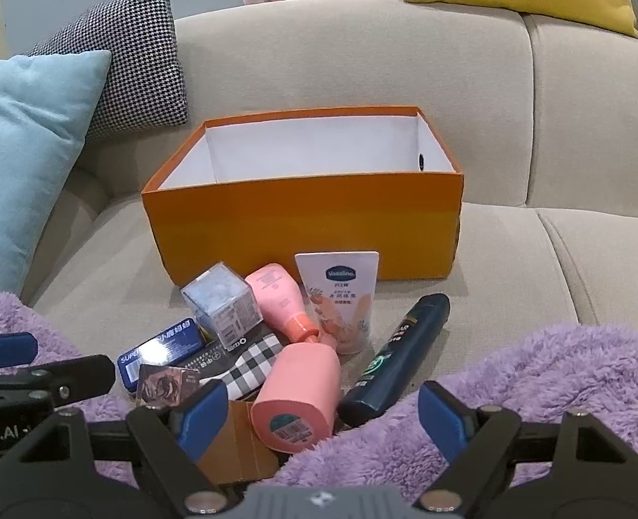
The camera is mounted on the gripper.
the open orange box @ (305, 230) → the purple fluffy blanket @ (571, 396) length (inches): 11.4
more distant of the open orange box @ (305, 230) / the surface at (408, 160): surface at (408, 160)
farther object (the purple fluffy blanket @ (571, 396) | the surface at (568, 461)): purple fluffy blanket @ (571, 396)
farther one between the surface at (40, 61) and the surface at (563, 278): surface at (40, 61)
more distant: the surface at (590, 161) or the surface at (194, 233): surface at (590, 161)
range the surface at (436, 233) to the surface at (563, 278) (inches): 6.6
